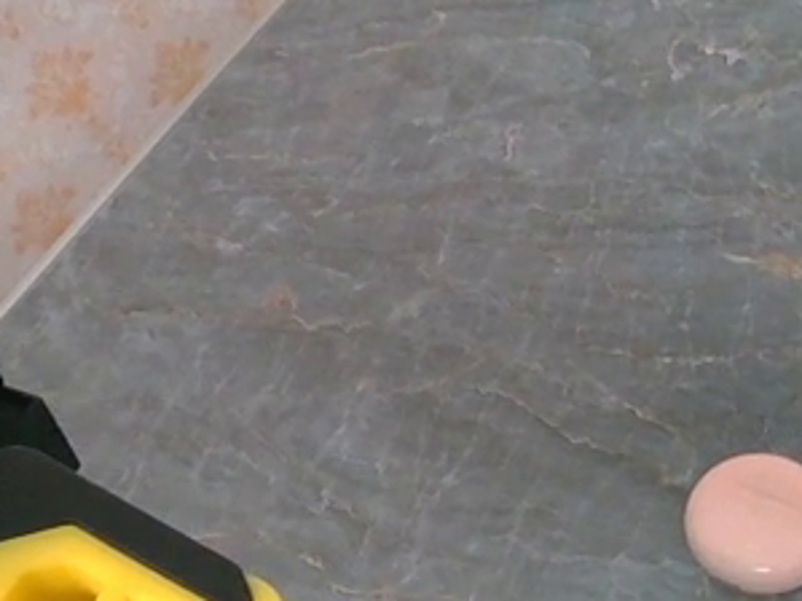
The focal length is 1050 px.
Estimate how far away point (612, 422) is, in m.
0.422
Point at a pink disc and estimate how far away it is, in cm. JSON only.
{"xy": [760, 513], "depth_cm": 35.6}
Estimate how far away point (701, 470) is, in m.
0.395
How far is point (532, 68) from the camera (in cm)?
54.7
